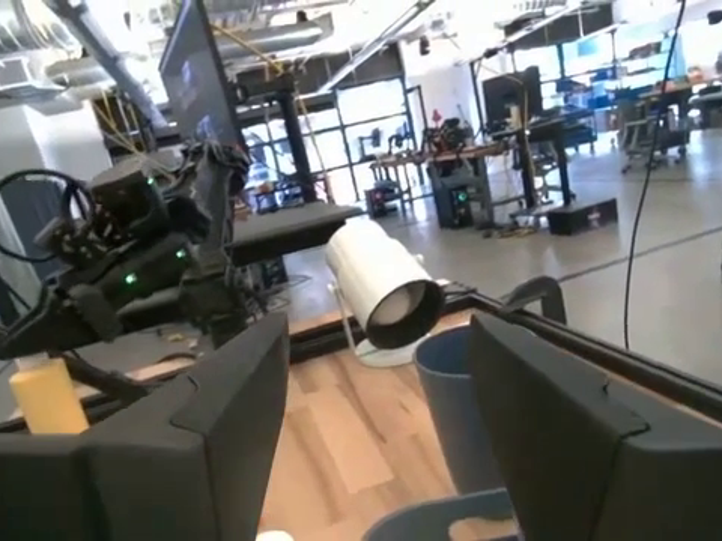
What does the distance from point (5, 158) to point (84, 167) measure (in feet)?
2.388

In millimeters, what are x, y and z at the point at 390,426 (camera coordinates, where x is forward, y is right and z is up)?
(489, 29, -156)

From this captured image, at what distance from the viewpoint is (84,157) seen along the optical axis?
512.9 centimetres

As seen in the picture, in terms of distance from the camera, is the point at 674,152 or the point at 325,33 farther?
the point at 674,152

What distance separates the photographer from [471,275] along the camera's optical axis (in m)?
3.712

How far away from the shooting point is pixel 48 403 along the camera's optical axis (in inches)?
17.76

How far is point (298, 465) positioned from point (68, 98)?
584.2 centimetres

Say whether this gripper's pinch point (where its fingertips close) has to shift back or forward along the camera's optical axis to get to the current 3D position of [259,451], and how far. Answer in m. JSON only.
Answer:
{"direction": "back", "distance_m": 0.027}

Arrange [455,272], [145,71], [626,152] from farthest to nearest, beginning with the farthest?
[626,152] → [145,71] → [455,272]

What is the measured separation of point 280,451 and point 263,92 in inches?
44.93

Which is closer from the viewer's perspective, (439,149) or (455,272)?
(455,272)

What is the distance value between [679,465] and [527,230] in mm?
4745

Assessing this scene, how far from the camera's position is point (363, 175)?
5398mm

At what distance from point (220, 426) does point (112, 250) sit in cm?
48.9

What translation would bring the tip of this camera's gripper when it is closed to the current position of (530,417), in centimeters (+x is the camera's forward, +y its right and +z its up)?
(-3.0, 2.1, -0.4)

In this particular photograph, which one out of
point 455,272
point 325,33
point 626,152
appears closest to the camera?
point 455,272

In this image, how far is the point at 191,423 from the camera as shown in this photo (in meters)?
0.060

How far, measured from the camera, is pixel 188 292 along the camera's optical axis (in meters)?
0.607

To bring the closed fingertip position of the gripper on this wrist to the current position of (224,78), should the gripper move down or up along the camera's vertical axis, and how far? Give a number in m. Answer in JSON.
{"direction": "up", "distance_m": 0.409}

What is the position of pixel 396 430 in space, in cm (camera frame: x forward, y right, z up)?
(47.8, 3.4, -15.7)

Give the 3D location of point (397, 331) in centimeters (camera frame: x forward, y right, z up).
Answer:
(60.1, 4.4, -7.5)

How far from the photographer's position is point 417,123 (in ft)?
17.826

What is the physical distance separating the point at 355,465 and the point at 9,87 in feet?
17.622

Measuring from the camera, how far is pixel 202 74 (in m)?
1.050

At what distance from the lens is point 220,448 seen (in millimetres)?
63

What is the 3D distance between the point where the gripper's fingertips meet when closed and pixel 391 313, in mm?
487
